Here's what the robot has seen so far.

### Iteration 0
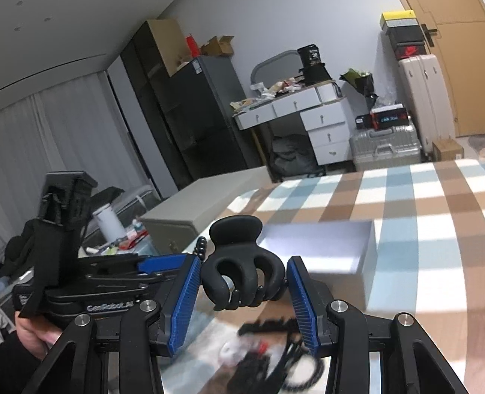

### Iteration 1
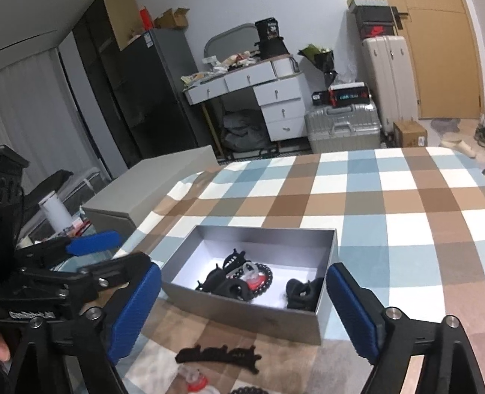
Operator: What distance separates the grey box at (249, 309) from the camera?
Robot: Approx. 0.18 m.
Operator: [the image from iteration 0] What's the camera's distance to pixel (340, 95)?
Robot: Approx. 1.58 m.
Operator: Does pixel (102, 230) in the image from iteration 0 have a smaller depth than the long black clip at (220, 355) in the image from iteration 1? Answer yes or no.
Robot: No.
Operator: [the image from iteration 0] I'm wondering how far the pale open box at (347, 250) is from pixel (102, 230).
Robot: Approx. 1.34 m.
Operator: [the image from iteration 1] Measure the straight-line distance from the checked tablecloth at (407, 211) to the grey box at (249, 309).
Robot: Approx. 0.26 m.
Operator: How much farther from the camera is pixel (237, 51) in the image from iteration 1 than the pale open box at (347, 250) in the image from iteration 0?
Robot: 1.50 m.
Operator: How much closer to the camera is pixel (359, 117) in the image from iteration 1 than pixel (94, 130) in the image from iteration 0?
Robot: 1.68 m.
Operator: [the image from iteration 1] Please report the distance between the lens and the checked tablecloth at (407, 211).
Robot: Approx. 0.27 m.
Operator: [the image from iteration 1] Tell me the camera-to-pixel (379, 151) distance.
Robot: Approx. 0.44 m.
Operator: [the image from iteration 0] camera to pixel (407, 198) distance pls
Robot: Approx. 0.36 m.
